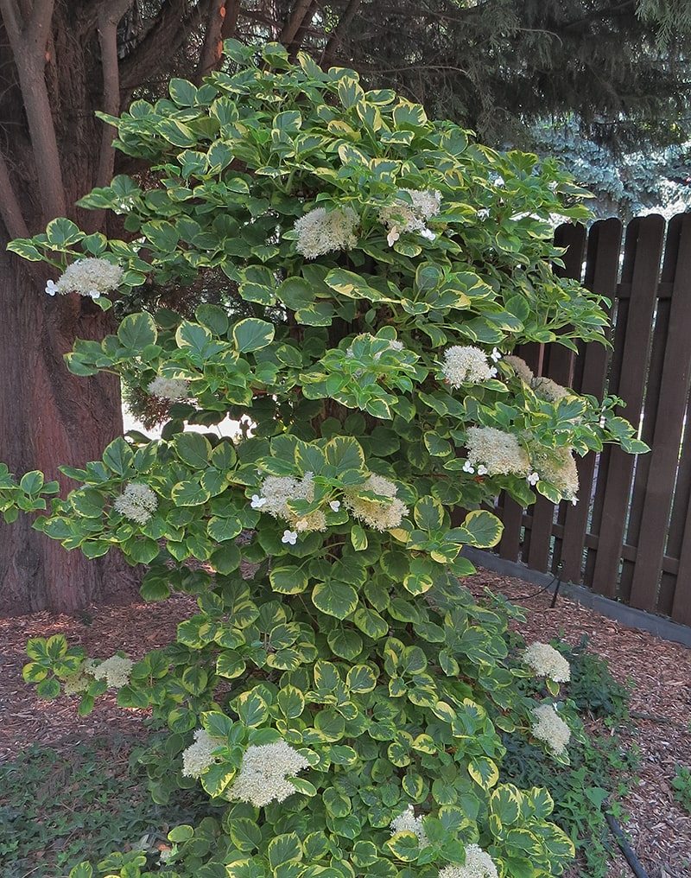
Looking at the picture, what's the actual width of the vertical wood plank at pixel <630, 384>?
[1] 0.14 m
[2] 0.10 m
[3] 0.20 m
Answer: 1
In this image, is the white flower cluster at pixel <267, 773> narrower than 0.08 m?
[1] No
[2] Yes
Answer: 1
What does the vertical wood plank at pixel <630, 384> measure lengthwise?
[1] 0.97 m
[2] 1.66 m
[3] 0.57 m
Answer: 2
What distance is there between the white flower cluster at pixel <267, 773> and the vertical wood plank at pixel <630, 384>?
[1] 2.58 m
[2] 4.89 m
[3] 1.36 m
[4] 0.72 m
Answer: 1
